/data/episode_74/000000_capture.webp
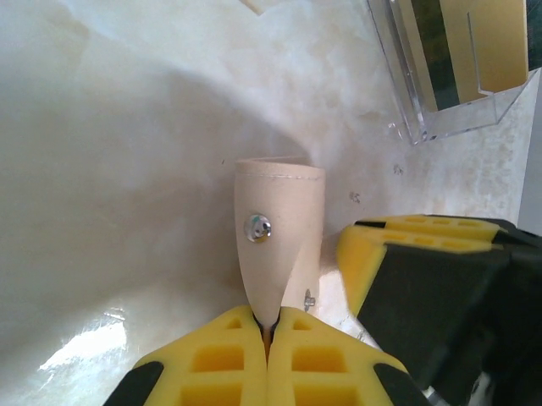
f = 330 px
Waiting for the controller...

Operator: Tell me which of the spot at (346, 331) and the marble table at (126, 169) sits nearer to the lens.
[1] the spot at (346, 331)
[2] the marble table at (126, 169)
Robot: 2
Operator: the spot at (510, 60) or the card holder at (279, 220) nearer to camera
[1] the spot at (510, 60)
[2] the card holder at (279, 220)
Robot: 2
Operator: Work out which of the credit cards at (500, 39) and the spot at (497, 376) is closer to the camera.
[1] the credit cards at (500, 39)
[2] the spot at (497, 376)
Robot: 2
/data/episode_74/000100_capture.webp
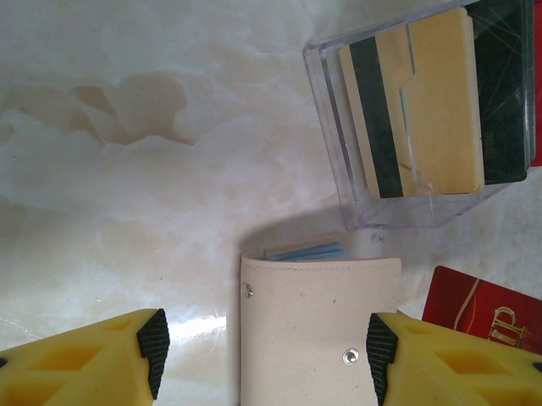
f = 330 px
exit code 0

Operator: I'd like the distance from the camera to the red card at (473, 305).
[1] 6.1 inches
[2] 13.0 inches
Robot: 1
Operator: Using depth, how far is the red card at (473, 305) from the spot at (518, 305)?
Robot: 0.7 inches
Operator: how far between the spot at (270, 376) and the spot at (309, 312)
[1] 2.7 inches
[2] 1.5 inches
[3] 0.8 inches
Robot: 2
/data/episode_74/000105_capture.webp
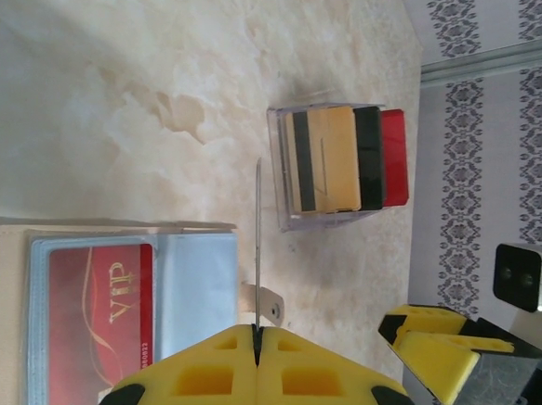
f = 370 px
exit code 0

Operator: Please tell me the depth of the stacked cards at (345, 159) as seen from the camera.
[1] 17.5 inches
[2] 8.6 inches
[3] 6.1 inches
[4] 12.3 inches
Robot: 4
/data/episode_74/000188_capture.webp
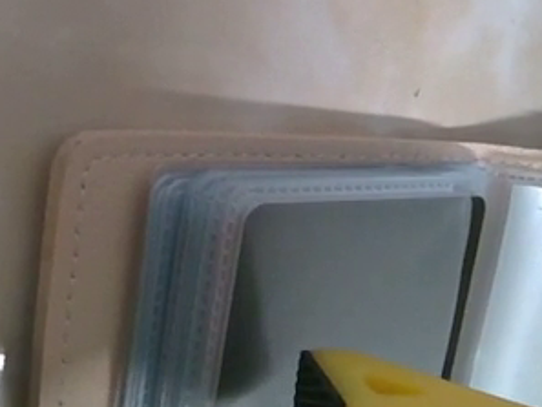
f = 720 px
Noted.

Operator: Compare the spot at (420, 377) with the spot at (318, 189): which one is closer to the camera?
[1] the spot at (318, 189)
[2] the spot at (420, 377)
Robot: 2
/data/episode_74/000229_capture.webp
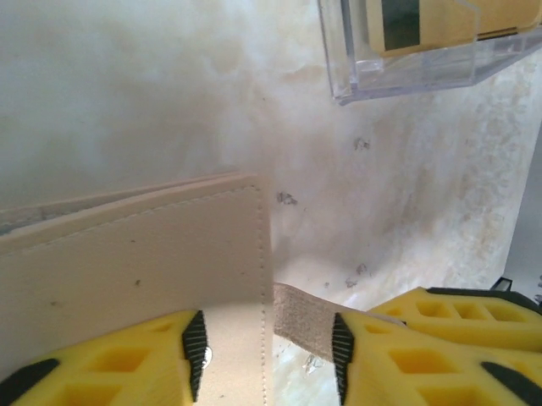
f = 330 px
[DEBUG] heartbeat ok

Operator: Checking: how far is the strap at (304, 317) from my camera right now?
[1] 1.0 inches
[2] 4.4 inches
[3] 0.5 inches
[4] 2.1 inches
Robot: 2
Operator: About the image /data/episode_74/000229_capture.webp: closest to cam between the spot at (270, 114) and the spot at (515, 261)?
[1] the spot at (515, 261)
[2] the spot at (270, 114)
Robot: 2
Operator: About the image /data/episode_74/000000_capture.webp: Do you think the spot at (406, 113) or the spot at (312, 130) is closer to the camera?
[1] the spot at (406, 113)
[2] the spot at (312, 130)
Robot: 2
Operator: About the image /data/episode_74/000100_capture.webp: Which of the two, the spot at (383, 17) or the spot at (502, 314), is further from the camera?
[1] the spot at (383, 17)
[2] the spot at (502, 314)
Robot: 1
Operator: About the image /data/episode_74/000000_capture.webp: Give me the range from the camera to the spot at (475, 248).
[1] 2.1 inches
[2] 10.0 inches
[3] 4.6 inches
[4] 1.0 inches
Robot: 3
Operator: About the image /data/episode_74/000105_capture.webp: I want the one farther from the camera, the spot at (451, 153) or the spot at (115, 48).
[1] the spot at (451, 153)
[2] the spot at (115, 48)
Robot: 1
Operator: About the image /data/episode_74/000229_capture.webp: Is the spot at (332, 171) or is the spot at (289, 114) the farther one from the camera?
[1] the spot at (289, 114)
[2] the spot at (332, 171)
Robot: 2
